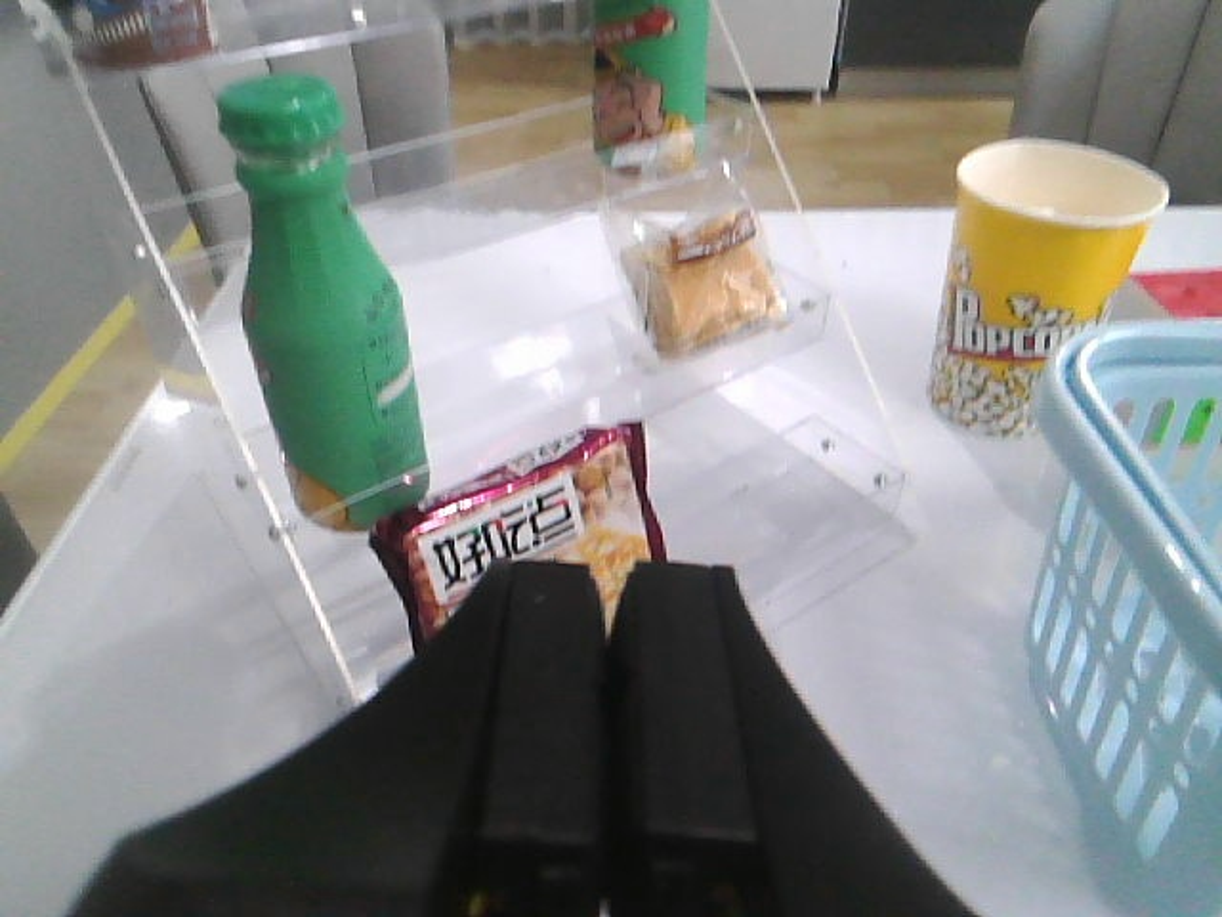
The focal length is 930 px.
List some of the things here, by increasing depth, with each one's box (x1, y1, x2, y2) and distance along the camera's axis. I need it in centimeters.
1. green bottle: [218, 75, 428, 529], 37.5 cm
2. light blue plastic basket: [1029, 321, 1222, 915], 38.4 cm
3. packaged brown snack: [370, 424, 664, 646], 44.9 cm
4. green canister: [594, 0, 708, 166], 50.0 cm
5. packaged brown snack: [624, 206, 787, 355], 51.9 cm
6. yellow popcorn cup: [930, 139, 1169, 436], 53.9 cm

